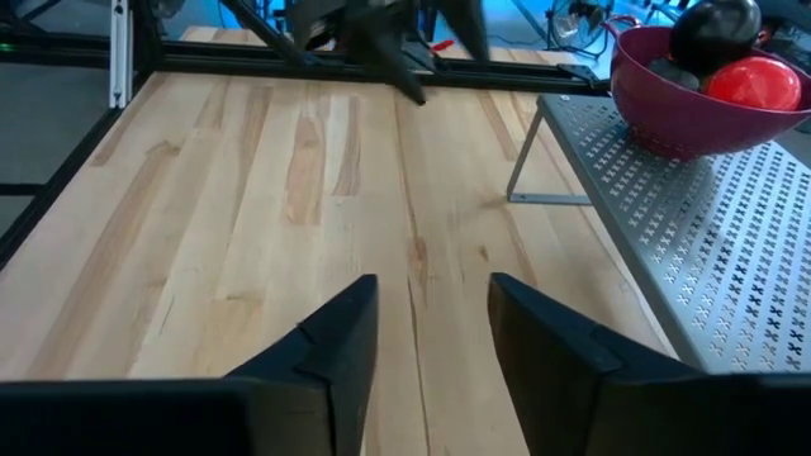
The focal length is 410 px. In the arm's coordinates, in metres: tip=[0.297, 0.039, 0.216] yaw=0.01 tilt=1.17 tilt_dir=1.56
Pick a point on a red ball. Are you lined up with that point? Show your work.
Red ball: at (754, 81)
Spot straight below the gripper: below the picture
Offset right in the picture ~ 0.239 m
Offset up in the picture ~ 0.215 m
Picture right, in the arm's axes = (cos(yaw), sin(yaw)) = (cos(0.01), sin(0.01)) = (1.000, 0.010)
Picture up, in the arm's axes = (-sin(yaw), cos(yaw)) = (-0.010, 1.000)
Move = offset right * picture right + offset up * picture up = 0.239 * (1.000, 0.010) + 0.215 * (-0.010, 1.000) = (0.237, 0.217) m
Target = tip + move = (0.297, 0.039) + (0.237, 0.217) = (0.534, 0.256) m
Distance to move = sqrt(0.237**2 + 0.217**2) = 0.321 m
Lined up (within 0.02 m)? 0.321 >= 0.02, so no
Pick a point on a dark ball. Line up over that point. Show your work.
Dark ball: at (716, 27)
Spot straight below the gripper: below the picture
Offset right in the picture ~ 0.232 m
Offset up in the picture ~ 0.269 m
Picture right, in the arm's axes = (cos(yaw), sin(yaw)) = (cos(0.01), sin(0.01)) = (1.000, 0.010)
Picture up, in the arm's axes = (-sin(yaw), cos(yaw)) = (-0.010, 1.000)
Move = offset right * picture right + offset up * picture up = 0.232 * (1.000, 0.010) + 0.269 * (-0.010, 1.000) = (0.229, 0.271) m
Target = tip + move = (0.297, 0.039) + (0.229, 0.271) = (0.526, 0.310) m
Distance to move = sqrt(0.229**2 + 0.271**2) = 0.355 m
Lined up already (within 0.02 m)? 0.355 >= 0.02, so no
